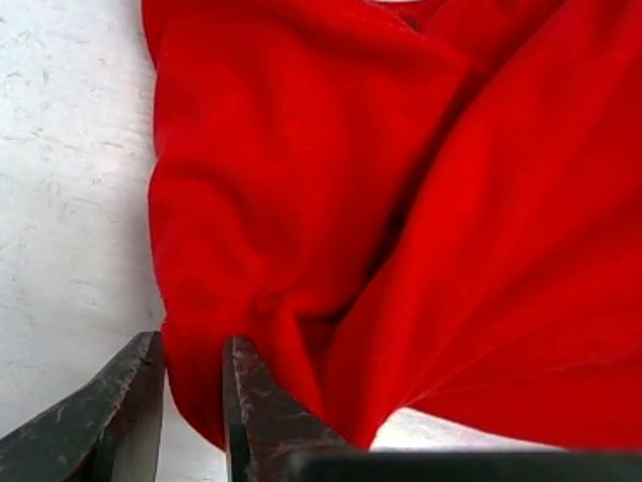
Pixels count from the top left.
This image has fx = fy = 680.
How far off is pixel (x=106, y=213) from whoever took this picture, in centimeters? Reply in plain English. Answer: Depth: 18 cm.
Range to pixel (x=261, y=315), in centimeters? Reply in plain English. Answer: Looks like 17 cm.
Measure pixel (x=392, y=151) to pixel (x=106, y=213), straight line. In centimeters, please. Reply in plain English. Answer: Estimated: 8 cm.
